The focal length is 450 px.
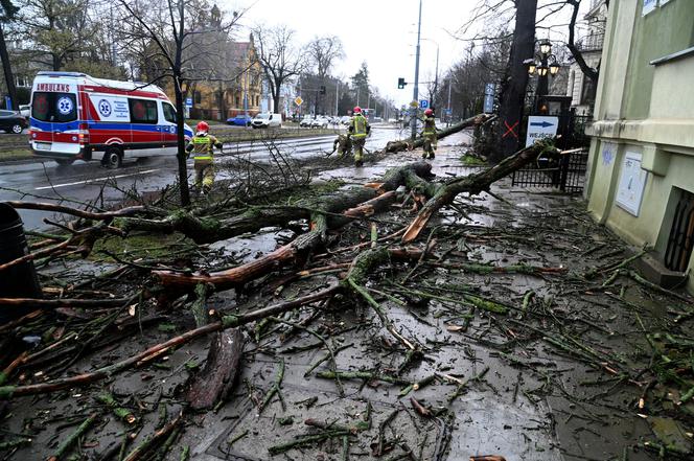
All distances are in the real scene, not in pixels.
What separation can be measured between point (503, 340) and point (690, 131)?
3264 mm

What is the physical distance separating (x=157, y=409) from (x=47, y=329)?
5.41 feet

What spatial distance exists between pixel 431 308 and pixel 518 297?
974 mm

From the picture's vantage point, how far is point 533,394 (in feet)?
10.3

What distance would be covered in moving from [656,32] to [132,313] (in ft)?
25.8

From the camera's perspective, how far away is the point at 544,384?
3.26m

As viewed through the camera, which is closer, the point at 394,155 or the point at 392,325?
the point at 392,325

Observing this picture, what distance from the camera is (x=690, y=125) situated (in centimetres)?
494

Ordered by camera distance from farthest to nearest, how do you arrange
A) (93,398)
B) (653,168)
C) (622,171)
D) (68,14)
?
(68,14), (622,171), (653,168), (93,398)

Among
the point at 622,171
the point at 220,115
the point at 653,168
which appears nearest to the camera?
the point at 653,168

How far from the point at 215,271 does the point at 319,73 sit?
7843 cm

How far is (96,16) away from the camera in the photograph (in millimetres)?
33094

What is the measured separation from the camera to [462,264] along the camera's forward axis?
5.34 m

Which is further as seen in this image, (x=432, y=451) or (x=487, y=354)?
(x=487, y=354)

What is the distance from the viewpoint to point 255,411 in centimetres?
299

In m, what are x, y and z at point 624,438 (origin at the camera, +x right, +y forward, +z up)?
(1.66, 2.72, -1.24)

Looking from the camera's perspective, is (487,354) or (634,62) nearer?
(487,354)

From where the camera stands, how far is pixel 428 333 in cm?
404

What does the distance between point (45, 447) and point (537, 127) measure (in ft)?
42.1

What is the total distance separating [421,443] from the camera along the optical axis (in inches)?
105

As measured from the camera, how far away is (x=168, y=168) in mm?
16359

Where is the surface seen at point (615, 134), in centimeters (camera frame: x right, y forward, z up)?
(448, 761, 161)

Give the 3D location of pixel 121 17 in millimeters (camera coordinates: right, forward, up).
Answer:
(-4797, 9688, 4541)
